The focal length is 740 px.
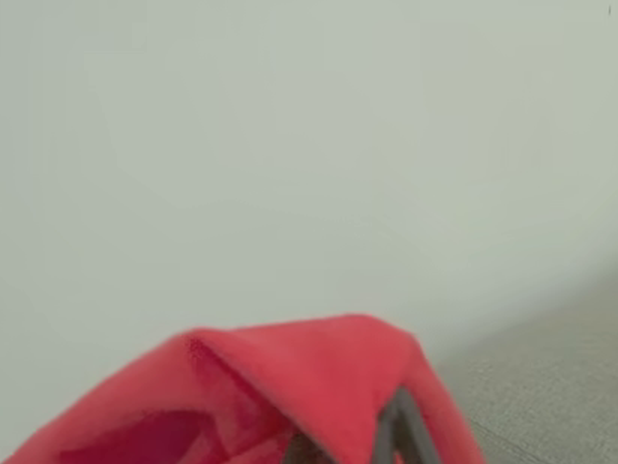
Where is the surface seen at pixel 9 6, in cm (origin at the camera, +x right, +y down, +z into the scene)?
(-16.0, -12.1, 42.2)

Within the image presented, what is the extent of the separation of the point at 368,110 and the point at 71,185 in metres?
0.24

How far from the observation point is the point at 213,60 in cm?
50.7

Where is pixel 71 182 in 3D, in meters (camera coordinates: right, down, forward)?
(-0.144, -0.029, 0.471)

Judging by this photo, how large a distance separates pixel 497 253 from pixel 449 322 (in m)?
0.09

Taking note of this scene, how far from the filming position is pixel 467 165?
0.69m

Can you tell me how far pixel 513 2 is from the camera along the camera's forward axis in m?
0.66

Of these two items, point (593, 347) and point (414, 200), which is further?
point (414, 200)

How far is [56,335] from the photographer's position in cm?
49.1

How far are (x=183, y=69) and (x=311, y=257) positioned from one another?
189 millimetres

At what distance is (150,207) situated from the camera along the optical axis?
0.51 metres

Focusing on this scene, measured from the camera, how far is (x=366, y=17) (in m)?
0.57

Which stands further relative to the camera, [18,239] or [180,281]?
[180,281]

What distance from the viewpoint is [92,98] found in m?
0.46

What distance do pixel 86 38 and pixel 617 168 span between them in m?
0.62

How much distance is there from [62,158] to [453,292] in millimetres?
421

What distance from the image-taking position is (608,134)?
2.635 ft

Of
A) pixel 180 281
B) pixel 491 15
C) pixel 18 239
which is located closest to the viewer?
pixel 18 239

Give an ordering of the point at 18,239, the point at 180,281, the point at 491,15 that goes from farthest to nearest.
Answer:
the point at 491,15, the point at 180,281, the point at 18,239

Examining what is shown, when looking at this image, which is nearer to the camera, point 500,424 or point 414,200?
point 500,424

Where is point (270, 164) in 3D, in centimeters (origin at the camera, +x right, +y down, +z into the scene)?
(-2.6, -4.9, 55.8)

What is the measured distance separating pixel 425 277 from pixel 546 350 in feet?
0.55

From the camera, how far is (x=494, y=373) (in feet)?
1.81
